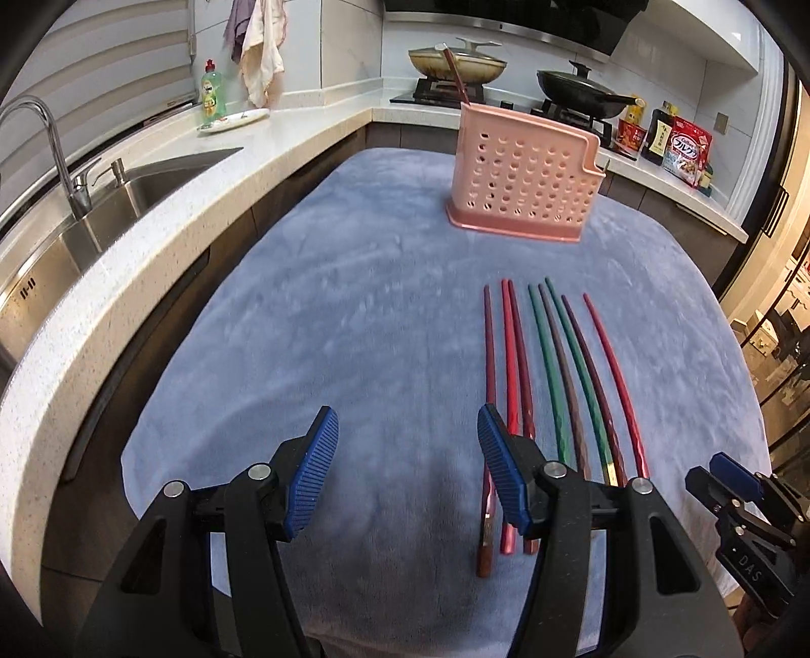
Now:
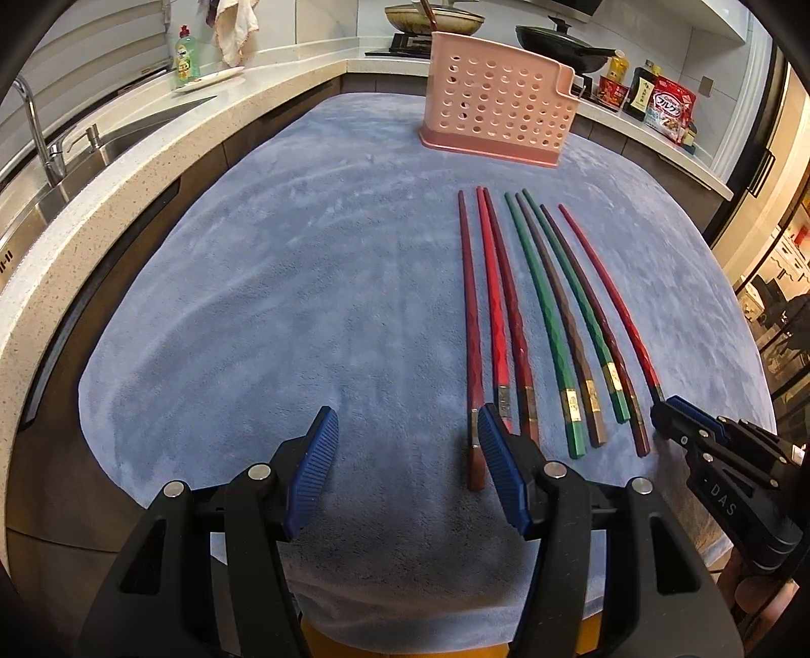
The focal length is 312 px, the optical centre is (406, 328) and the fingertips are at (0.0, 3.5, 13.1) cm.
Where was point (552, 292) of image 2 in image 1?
[565, 398]
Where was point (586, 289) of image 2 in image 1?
[597, 389]
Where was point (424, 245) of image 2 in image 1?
[451, 353]
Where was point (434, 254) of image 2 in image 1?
[460, 364]
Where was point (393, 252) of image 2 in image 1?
[422, 362]
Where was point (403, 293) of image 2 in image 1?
[430, 406]
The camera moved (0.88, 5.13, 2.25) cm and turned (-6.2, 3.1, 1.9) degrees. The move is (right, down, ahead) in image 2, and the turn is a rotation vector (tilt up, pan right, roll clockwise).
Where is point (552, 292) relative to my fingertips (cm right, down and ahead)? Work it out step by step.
Same point in image 1: (565, 398)
Lens distortion: too large to triangulate
Estimated depth ≈ 20.4 cm
Right of the camera ≈ 10.4 cm
Down from the camera ≈ -2.5 cm
From the fingertips = (right, down, depth) − fingertips = (10.4, -2.5, 20.4) − (0.0, 3.5, 13.1) = (10.4, -6.0, 7.3) cm
Between the fingers? no
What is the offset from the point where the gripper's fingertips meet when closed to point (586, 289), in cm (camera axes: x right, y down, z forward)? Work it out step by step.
Same point in image 1: (597, 389)
Lens distortion: too large to triangulate
Estimated depth ≈ 20.8 cm
Right of the camera ≈ 13.7 cm
Down from the camera ≈ -3.0 cm
From the fingertips = (right, down, depth) − fingertips = (13.7, -3.0, 20.8) − (0.0, 3.5, 13.1) = (13.7, -6.5, 7.7) cm
Between the fingers? no
